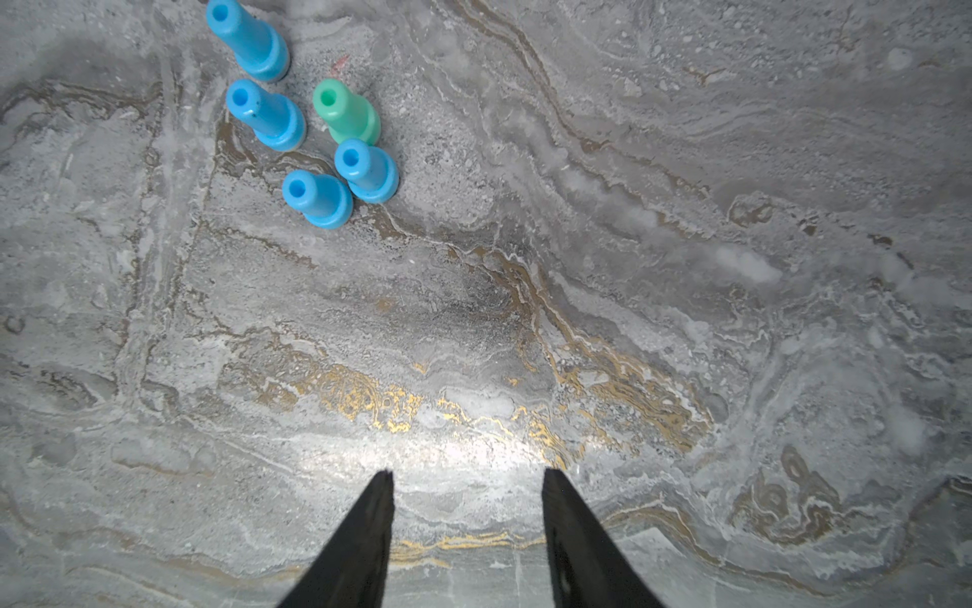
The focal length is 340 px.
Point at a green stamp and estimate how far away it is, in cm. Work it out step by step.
Location: (347, 112)
Opposite edges: (328, 126), (367, 100)
Size in pixels = sqrt((367 - 328)^2 + (126 - 100)^2) = 47 px
Real size: about 2.3 cm
Distance = focal length * real size / size in pixels = 340 * 2.3 / 47 = 16.6 cm
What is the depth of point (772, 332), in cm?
17.7
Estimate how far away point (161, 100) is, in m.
0.20
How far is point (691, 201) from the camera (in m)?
0.18
